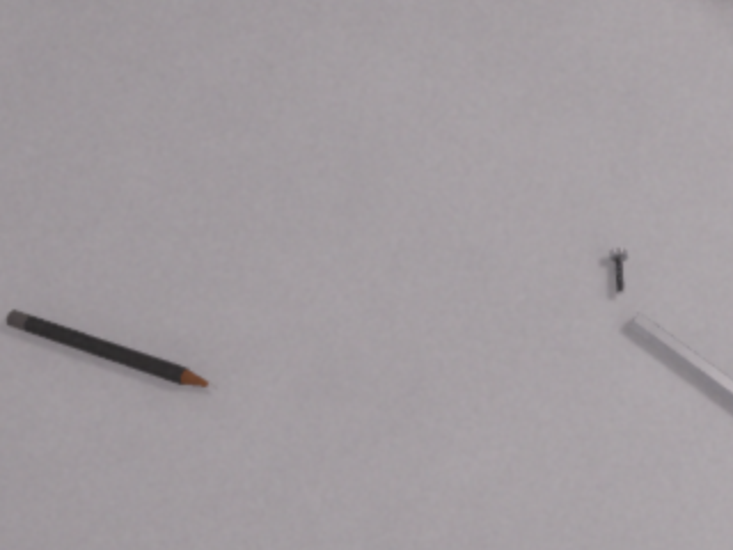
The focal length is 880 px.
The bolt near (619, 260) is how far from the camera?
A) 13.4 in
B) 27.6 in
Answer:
A) 13.4 in
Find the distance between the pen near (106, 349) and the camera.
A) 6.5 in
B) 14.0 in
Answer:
B) 14.0 in
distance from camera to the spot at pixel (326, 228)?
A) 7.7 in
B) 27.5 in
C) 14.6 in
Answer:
C) 14.6 in
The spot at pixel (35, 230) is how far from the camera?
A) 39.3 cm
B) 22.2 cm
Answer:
A) 39.3 cm
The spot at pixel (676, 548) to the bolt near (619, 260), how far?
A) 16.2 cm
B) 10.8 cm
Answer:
B) 10.8 cm
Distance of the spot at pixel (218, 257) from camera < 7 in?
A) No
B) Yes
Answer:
A) No
